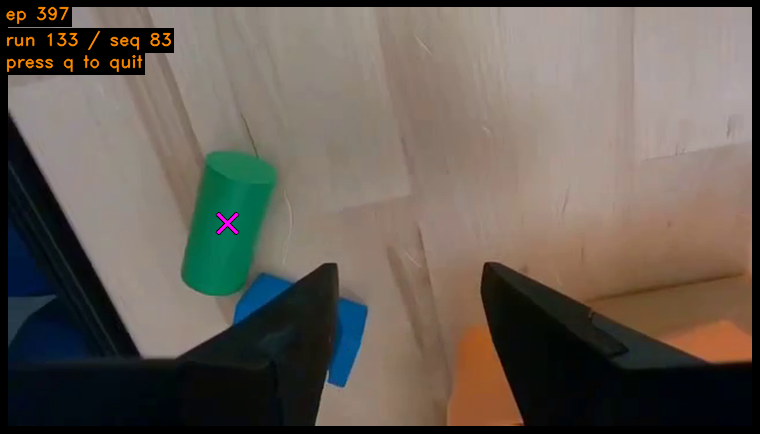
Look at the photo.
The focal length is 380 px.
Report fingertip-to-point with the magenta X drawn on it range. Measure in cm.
The point with the magenta X drawn on it lies roughly 9.0 centimetres from the fingertips.
